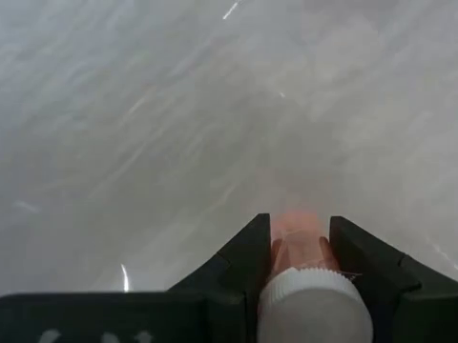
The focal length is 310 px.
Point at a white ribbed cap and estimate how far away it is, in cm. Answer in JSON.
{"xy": [314, 312], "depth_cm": 6.8}
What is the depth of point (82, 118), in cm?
13.0
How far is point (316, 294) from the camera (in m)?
0.07
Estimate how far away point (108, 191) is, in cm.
13.8
